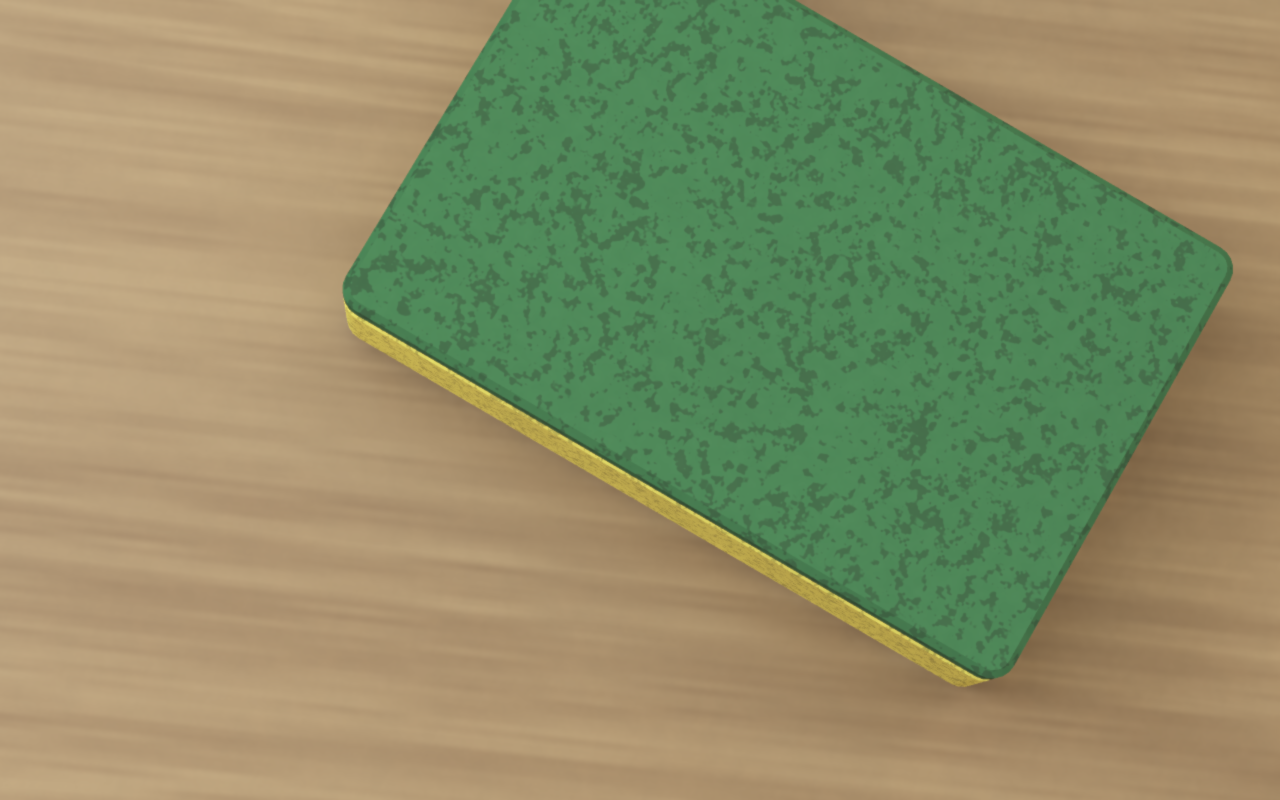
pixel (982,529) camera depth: 44.8 centimetres
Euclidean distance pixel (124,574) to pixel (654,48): 10.1 centimetres
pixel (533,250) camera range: 44.9 centimetres
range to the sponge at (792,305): 45.0 centimetres
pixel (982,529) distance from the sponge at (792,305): 3.8 centimetres
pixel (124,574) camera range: 46.9 centimetres
